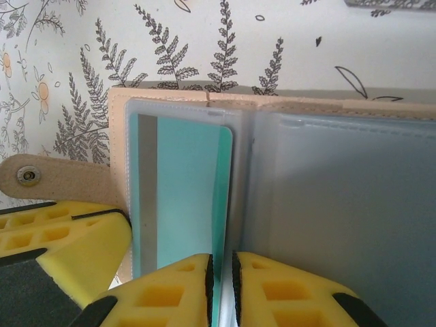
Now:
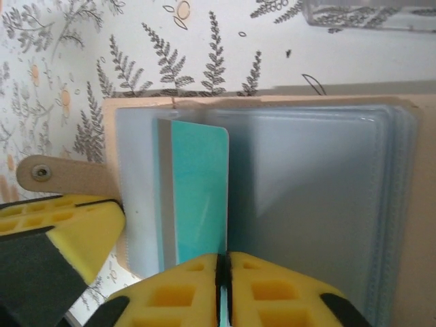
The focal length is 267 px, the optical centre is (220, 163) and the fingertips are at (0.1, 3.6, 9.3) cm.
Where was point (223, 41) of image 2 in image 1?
[235, 26]
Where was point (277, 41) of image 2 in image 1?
[304, 26]
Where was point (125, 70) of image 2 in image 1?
[114, 60]
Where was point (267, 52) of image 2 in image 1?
[291, 40]
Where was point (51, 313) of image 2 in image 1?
out of view
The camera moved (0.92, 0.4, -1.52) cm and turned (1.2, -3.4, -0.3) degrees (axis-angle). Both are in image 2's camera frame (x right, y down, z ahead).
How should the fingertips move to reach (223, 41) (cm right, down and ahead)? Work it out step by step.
Match in image 1: (235, 26)
Lens distortion: small
Without the rotation = (235, 26) rotated by (-1.2, 3.4, 0.3) degrees = (251, 32)
Parallax in x = 251 - 223 = 28 px
Pixels from centre = 251 - 220 = 31 px
Depth = (focal length * move right - pixels from centre * move ahead) / parallax = (267 * 0.92 - 31 * (-1.52)) / 28 = (245.64 - (-47.12)) / 28 = 292.76 / 28 = 10.5 cm
Right of the camera = (x - centre x) * depth / focal length = (223 - 220) * 10.5 / 267 = 0.1 cm
Down from the camera = (y - centre y) * depth / focal length = (41 - 163) * 10.5 / 267 = -4.8 cm
From the fingertips = (right, down, depth) - fingertips = (0.1, -4.8, 10.5) - (0.1, 3.6, 9.3) = (0.0, -8.4, 1.2) cm
Is that point where the fingertips would close? no
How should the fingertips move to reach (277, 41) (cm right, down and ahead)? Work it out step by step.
Match in image 1: (304, 26)
Lens distortion: small
Without the rotation = (304, 26) rotated by (-1.2, 3.4, 0.3) degrees = (321, 31)
Parallax in x = 321 - 277 = 44 px
Pixels from centre = 321 - 220 = 101 px
Depth = (focal length * move right - pixels from centre * move ahead) / parallax = (267 * 0.92 - 101 * (-1.52)) / 44 = (245.64 - (-153.52)) / 44 = 399.16 / 44 = 9.1 cm
Right of the camera = (x - centre x) * depth / focal length = (277 - 220) * 9.1 / 267 = 1.9 cm
Down from the camera = (y - centre y) * depth / focal length = (41 - 163) * 9.1 / 267 = -4.2 cm
From the fingertips = (right, down, depth) - fingertips = (1.9, -4.2, 9.1) - (0.1, 3.6, 9.3) = (1.8, -7.8, -0.2) cm
Is that point where the fingertips would close? no
